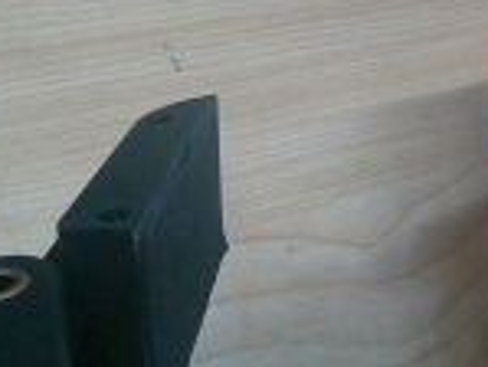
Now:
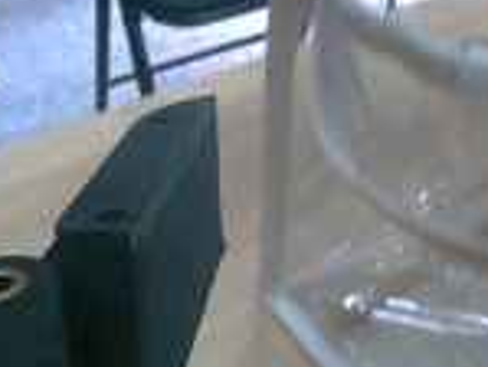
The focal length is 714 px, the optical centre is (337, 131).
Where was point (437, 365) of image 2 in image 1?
out of view
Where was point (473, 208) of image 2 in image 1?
out of view
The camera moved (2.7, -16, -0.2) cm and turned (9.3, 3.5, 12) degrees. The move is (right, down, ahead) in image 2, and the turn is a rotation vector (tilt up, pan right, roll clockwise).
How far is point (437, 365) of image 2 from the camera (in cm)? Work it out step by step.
Match in image 1: out of view, so can't triangulate
Depth: about 30.4 cm
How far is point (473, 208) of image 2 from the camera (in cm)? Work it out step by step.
Match in image 1: out of view, so can't triangulate
Depth: about 37.8 cm
